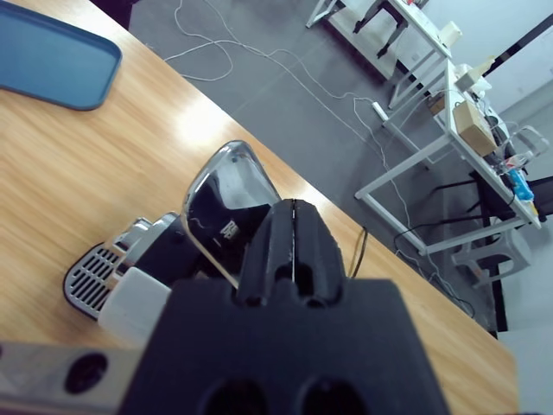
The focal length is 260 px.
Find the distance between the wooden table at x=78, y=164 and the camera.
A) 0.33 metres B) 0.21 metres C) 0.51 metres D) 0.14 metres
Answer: A)
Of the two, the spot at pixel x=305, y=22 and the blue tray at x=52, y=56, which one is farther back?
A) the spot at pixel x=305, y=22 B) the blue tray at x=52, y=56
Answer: A)
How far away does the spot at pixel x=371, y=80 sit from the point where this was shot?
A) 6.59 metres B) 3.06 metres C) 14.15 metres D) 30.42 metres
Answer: B)
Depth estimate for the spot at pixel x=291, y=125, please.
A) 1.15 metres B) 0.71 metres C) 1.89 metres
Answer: C)
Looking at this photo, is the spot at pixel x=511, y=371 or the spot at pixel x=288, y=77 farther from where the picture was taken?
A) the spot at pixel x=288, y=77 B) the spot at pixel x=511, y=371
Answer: A)
